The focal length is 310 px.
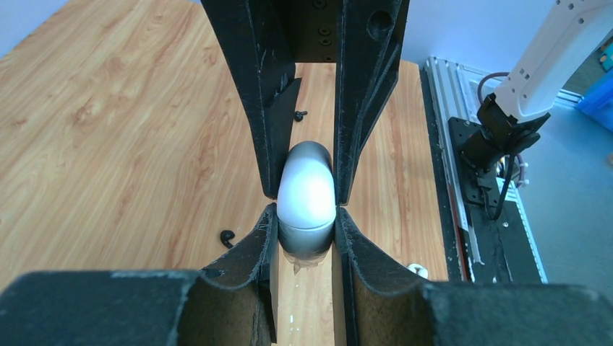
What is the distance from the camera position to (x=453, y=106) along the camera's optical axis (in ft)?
2.182

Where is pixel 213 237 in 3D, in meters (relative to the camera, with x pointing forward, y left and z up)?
(0.392, 0.124, -0.077)

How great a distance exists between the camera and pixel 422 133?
592 mm

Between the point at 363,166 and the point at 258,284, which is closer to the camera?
the point at 258,284

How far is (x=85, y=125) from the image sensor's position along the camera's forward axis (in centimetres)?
43.7

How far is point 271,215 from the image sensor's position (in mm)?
129

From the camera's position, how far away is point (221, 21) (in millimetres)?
112

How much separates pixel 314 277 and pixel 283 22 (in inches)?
12.55

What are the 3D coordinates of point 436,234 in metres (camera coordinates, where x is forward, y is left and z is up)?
(0.472, -0.188, -0.088)

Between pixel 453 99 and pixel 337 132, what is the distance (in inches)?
25.37

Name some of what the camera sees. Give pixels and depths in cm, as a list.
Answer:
- case (306, 195): 11.9 cm

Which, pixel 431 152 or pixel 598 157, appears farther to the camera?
pixel 598 157

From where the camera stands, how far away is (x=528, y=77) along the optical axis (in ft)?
1.331

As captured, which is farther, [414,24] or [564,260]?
[414,24]

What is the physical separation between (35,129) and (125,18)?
287mm

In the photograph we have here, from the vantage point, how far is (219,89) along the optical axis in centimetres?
53.6

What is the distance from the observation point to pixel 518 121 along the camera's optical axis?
1.447 feet

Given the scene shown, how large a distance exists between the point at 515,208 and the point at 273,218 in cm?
54.9
